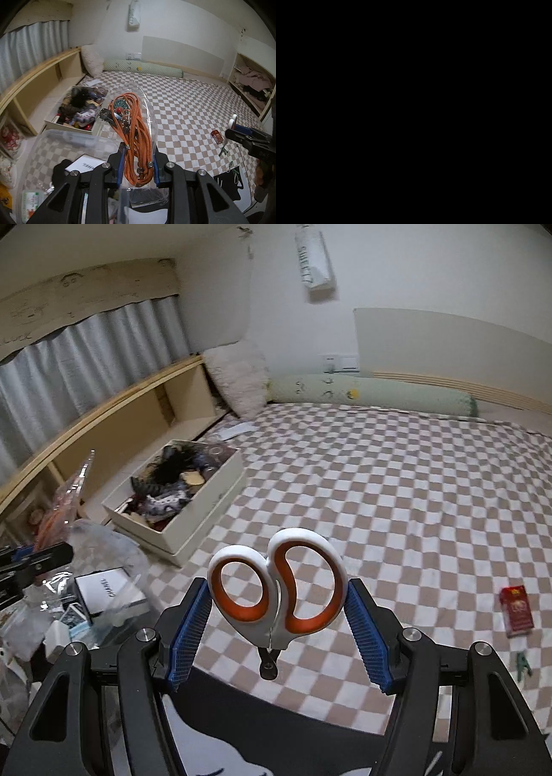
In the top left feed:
The distance between the lens and the point at (119,33) is 32.6 inches.
The segment joining the point at (172,66) and the point at (109,77) has a length of 28.3 inches.
The distance separating the point at (114,156) and the point at (82,116) is roughly 13.4 inches.
Of the point at (114,156) and the point at (109,77), the one sitting further away is the point at (109,77).
The camera is separated from the point at (137,31) by 32.1 inches.
